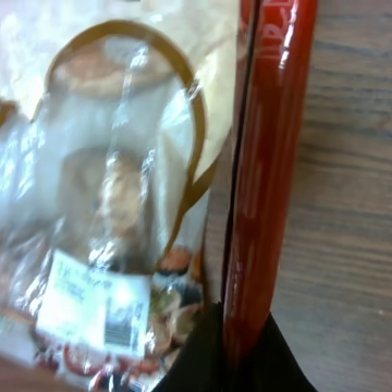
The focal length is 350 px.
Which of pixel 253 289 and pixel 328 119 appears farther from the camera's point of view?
pixel 328 119

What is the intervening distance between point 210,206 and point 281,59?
0.332 ft

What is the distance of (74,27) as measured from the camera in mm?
138

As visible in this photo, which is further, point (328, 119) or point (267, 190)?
point (328, 119)

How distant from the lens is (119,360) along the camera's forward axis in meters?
0.150

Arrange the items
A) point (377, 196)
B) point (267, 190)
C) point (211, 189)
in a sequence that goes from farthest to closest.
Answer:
point (211, 189), point (377, 196), point (267, 190)

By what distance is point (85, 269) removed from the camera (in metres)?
0.148

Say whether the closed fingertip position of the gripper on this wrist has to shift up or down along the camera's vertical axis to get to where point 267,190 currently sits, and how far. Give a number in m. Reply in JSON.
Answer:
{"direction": "up", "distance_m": 0.036}

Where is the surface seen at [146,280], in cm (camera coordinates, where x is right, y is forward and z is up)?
(-1.9, 14.4, -3.3)

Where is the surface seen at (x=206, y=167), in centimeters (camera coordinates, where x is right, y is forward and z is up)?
(0.5, 15.0, 1.2)

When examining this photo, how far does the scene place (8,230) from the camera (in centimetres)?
16.2

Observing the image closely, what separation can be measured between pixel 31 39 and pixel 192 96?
0.218ft

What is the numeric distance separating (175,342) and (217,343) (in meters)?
0.081

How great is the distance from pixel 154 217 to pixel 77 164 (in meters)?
0.037

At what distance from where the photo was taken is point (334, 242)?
0.488 feet

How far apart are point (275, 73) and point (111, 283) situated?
108 millimetres

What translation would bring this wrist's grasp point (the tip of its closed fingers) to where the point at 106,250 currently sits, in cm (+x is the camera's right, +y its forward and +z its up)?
(-4.7, 5.1, 1.3)

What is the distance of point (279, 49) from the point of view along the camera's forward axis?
6.8 centimetres

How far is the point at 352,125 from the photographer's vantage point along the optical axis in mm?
138

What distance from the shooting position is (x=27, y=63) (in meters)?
0.148

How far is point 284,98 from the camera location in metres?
0.069

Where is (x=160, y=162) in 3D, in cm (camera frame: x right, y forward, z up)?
(-1.3, 14.1, 1.3)

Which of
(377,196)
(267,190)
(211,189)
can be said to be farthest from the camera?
(211,189)

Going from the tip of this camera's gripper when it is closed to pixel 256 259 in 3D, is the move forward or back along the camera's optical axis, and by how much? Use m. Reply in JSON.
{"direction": "back", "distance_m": 0.019}

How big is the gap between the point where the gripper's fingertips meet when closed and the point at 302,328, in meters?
0.080

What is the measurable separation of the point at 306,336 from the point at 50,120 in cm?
14.6

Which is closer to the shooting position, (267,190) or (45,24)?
(267,190)
